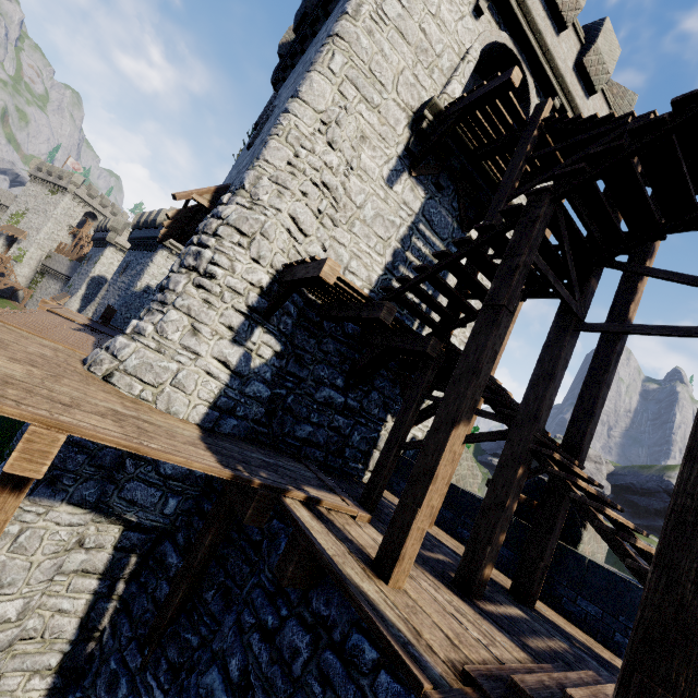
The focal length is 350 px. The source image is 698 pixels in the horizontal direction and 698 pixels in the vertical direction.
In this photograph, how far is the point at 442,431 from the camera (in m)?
4.07

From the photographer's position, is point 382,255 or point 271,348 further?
point 382,255

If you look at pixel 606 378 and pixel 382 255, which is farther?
pixel 382 255

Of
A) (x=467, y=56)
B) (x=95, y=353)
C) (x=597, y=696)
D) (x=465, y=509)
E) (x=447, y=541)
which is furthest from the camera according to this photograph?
(x=467, y=56)

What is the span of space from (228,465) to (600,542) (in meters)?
7.05

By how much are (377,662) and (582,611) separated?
443 centimetres

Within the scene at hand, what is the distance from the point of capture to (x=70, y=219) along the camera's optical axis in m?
60.2

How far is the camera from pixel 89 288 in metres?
43.2

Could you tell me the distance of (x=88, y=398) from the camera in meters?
4.80

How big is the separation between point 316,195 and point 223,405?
16.0 feet

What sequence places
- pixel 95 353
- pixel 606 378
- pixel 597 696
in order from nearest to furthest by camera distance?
pixel 597 696, pixel 606 378, pixel 95 353

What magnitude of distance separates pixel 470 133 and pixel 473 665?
10751 mm

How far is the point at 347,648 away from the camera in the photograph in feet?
11.2

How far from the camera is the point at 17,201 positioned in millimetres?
59812

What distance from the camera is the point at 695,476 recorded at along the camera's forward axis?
2025 millimetres

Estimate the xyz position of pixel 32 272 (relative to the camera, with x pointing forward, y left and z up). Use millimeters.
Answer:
(57375, 52086, 12640)

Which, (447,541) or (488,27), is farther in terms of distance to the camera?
(488,27)

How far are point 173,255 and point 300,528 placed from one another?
3245cm

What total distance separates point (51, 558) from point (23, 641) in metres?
1.24

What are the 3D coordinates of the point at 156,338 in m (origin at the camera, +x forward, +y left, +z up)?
(6.33, 3.49, 0.19)

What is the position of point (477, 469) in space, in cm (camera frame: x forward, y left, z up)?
(930, -342, -321)

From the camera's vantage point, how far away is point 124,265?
113 feet

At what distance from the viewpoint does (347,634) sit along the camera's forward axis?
356 centimetres
